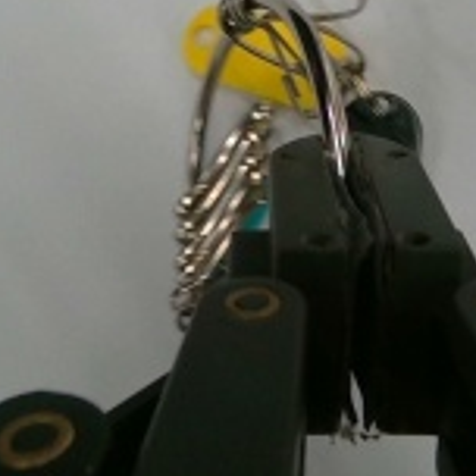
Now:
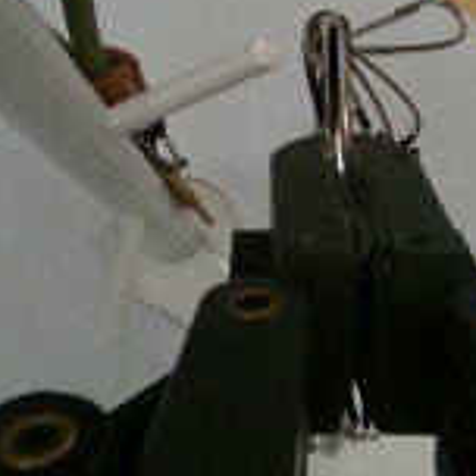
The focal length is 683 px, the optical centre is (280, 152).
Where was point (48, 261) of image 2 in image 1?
out of view
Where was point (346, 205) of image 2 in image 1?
on the gripper
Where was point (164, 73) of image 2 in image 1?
out of view
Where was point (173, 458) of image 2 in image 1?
on the gripper
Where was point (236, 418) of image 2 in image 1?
on the gripper
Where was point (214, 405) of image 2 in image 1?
on the gripper
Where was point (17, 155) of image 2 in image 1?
out of view
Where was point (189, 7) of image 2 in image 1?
out of view
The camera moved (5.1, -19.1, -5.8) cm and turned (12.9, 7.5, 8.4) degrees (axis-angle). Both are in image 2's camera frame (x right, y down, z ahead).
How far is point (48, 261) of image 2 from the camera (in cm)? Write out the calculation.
In image 1: out of view, so can't triangulate
Depth ≈ 30.3 cm
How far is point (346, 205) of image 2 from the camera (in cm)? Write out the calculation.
In image 1: it moves with the camera, so can't triangulate
Depth ≈ 9.4 cm
